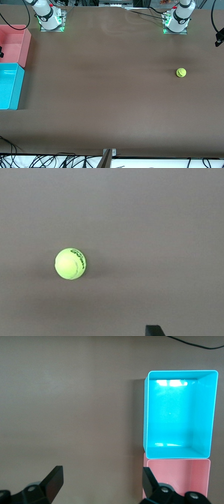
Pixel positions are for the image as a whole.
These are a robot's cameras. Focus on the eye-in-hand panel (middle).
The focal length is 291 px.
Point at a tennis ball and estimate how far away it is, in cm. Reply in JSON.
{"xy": [70, 262], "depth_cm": 60.1}
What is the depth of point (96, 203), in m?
0.642
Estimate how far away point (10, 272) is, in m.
0.661
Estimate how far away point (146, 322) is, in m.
0.667
